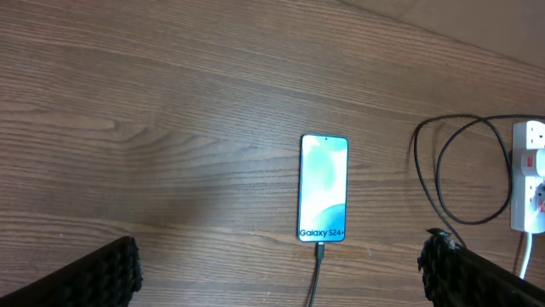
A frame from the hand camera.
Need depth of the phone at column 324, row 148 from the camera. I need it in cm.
about 41.5 centimeters
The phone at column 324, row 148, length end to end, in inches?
about 6.1 inches
